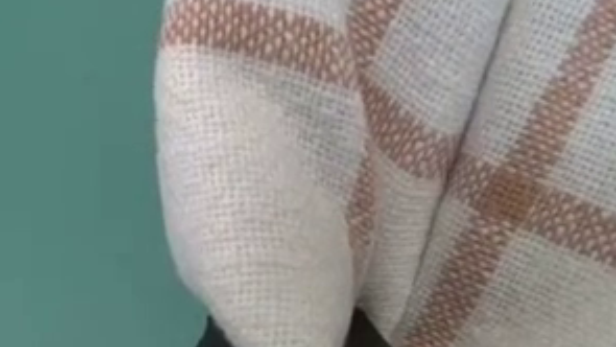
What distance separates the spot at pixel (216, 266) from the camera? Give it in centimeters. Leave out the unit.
9.1
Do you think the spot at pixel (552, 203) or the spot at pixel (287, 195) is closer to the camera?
spot at pixel (287, 195)
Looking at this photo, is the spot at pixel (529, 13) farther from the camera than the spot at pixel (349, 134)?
yes
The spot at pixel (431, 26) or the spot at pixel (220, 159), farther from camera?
spot at pixel (431, 26)
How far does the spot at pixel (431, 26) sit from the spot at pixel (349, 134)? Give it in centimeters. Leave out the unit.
2.7
